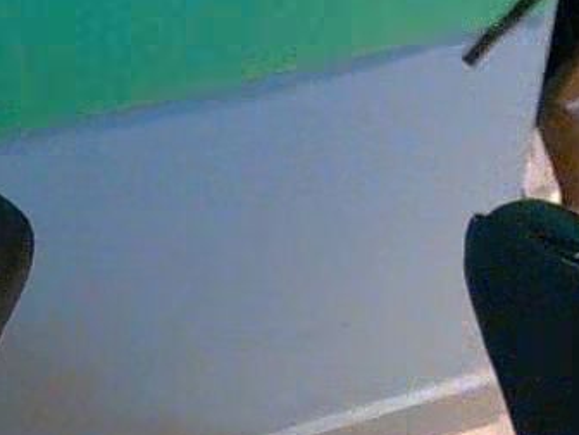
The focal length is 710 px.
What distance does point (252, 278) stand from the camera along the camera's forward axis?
2.251 feet

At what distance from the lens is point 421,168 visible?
65.7 centimetres

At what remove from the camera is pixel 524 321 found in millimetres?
90

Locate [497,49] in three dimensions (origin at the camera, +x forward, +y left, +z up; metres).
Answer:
(0.595, -0.168, 0.138)

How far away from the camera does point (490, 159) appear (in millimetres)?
680

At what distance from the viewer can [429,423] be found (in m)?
0.920

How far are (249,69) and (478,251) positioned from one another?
44.2cm

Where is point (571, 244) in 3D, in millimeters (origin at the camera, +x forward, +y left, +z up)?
(87, -32, -3)

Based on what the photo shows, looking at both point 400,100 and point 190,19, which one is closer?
point 190,19

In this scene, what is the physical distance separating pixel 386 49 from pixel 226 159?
0.153 meters

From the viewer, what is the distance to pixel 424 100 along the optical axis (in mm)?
605

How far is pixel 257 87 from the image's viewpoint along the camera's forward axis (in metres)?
0.539

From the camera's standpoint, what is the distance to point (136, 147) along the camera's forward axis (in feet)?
1.764

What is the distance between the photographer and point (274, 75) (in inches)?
21.14

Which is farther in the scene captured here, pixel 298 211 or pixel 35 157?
pixel 298 211

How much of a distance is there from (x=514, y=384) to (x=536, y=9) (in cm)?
55.1

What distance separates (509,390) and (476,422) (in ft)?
2.967

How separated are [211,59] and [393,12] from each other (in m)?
0.143

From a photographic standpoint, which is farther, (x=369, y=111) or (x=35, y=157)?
(x=369, y=111)

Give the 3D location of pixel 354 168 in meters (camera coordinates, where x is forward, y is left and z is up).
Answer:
(0.630, -0.055, 0.044)

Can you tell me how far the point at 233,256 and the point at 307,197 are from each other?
0.089 metres
